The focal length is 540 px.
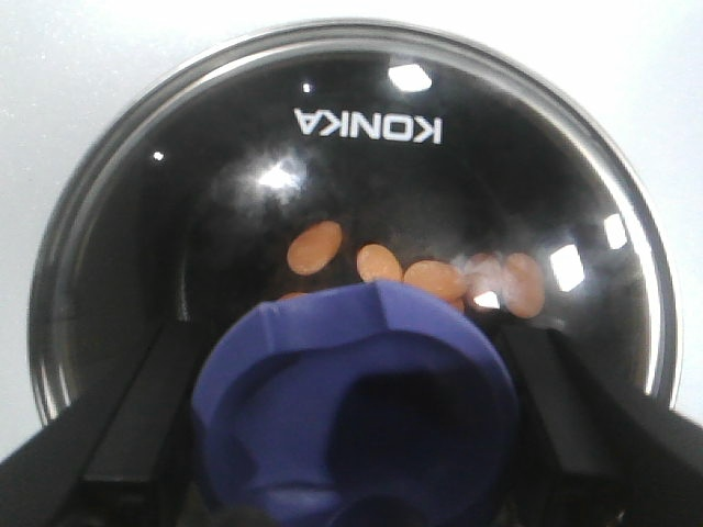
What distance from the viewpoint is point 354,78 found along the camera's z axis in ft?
0.471

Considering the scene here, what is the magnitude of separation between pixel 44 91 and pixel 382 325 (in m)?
0.209

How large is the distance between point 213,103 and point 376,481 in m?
0.105

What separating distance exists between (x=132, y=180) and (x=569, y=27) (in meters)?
0.182

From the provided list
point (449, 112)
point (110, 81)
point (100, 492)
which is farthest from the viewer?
point (110, 81)

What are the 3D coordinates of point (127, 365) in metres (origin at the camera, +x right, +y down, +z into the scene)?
(-0.036, 0.020, 0.087)

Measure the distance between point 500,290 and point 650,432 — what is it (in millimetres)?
88

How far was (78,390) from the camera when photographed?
0.147 m

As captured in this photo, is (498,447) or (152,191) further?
(152,191)

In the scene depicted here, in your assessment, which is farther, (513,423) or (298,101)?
(298,101)

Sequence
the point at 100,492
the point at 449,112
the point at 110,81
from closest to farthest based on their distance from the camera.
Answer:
the point at 100,492 → the point at 449,112 → the point at 110,81

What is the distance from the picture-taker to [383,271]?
0.536ft

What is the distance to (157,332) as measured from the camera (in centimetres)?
9.7

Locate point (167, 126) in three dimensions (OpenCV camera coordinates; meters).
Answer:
(-0.050, -0.030, 0.145)

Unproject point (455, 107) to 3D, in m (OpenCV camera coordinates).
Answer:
(0.027, -0.034, 0.140)

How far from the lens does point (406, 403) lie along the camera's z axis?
0.290 feet

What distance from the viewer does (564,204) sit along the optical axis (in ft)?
0.464

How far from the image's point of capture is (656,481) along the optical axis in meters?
0.068

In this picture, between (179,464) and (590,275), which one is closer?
(179,464)

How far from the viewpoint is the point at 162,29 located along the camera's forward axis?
0.726ft

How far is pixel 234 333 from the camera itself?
0.083 meters

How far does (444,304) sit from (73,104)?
203mm

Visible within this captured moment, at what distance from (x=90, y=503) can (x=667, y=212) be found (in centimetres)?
24.1
